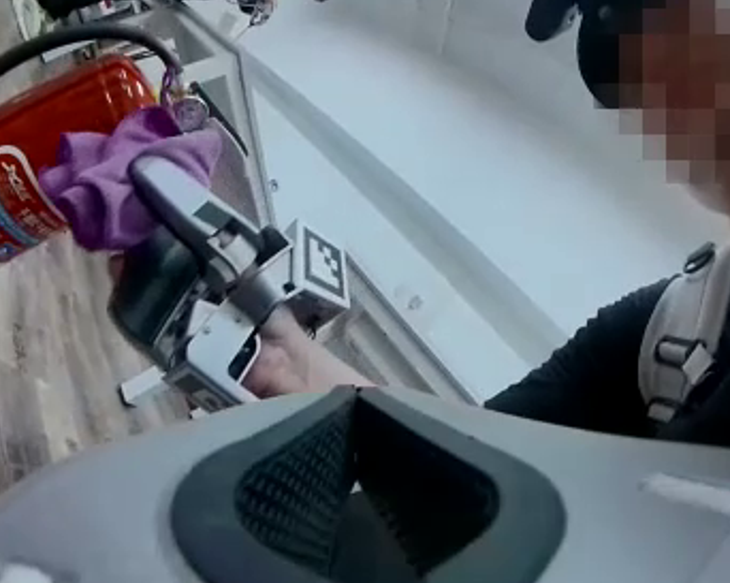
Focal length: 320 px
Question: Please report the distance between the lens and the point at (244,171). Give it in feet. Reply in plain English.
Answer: From the viewpoint of this photo, the point at (244,171) is 4.1 feet away.

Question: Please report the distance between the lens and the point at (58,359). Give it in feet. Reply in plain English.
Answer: From the viewpoint of this photo, the point at (58,359) is 1.7 feet away.

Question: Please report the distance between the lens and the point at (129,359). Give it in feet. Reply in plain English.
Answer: From the viewpoint of this photo, the point at (129,359) is 2.9 feet away.

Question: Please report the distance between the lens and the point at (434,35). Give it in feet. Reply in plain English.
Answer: From the viewpoint of this photo, the point at (434,35) is 8.1 feet away.

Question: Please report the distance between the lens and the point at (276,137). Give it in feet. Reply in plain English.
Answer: From the viewpoint of this photo, the point at (276,137) is 6.6 feet away.

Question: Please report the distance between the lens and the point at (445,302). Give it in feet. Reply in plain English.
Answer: From the viewpoint of this photo, the point at (445,302) is 5.1 feet away.

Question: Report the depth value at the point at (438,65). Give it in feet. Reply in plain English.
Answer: The depth of the point at (438,65) is 8.2 feet.

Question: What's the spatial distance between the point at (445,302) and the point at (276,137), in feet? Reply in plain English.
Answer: The segment joining the point at (445,302) and the point at (276,137) has a length of 5.1 feet.

